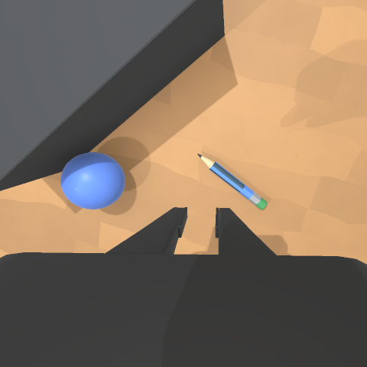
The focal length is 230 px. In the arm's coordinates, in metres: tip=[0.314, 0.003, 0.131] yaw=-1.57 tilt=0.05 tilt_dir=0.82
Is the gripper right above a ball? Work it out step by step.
Ball: at (93, 181)
Where the gripper would land: (214, 171)
Offset right in the picture ~ -0.105 m
Offset up in the picture ~ -0.001 m
Picture right, in the arm's axes = (cos(yaw), sin(yaw)) = (cos(-1.57), sin(-1.57)) = (0.001, -1.000)
Picture up, in the arm's axes = (-sin(yaw), cos(yaw)) = (1.000, 0.001)
Move = offset right * picture right + offset up * picture up = -0.105 * (0.001, -1.000) + (-0.001) * (1.000, 0.001) = (-0.001, 0.105) m
New position = tip + move = (0.314, 0.003) + (-0.001, 0.105) = (0.313, 0.108) m
Distance to move = sqrt((-0.001)**2 + 0.105**2) = 0.105 m
Lined up (within 0.02 m)? 0.105 >= 0.02, so no
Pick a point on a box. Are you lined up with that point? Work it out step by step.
Box: at (72, 75)
Where the gripper would land: (214, 171)
Offset right in the picture ~ -0.083 m
Offset up in the picture ~ 0.078 m
Picture right, in the arm's axes = (cos(yaw), sin(yaw)) = (cos(-1.57), sin(-1.57)) = (0.001, -1.000)
Picture up, in the arm's axes = (-sin(yaw), cos(yaw)) = (1.000, 0.001)
Move = offset right * picture right + offset up * picture up = -0.083 * (0.001, -1.000) + 0.078 * (1.000, 0.001) = (0.078, 0.083) m
New position = tip + move = (0.314, 0.003) + (0.078, 0.083) = (0.392, 0.086) m
Distance to move = sqrt(0.078**2 + 0.083**2) = 0.114 m
Lined up (within 0.02 m)? 0.114 >= 0.02, so no
